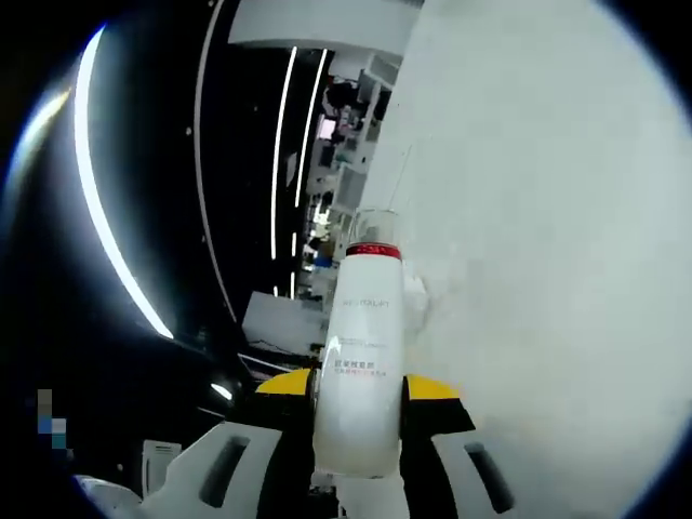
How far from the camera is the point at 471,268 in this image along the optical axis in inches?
6.27

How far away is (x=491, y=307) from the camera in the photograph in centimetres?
13.0

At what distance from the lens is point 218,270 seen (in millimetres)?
3513

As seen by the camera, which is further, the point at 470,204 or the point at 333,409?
the point at 470,204

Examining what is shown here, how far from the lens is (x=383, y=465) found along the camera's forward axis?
68 millimetres

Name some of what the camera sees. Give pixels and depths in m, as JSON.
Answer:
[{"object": "white bottle", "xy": [360, 373], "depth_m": 0.088}]

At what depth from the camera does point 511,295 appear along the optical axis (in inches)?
4.44

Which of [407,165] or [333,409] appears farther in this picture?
[407,165]

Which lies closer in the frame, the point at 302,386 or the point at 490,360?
the point at 302,386

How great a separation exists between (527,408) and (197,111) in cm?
324.5

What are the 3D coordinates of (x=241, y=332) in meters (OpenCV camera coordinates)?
(-2.777, 1.471, 4.689)

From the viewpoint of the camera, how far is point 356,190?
6.140 feet

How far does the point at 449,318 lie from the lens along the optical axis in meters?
0.179

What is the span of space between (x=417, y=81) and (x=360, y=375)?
0.534m

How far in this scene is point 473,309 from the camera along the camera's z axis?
149mm

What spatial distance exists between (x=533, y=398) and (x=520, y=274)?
2.76 inches

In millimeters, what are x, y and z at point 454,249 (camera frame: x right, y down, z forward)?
(82, -18, 188)

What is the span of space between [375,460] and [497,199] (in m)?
0.170
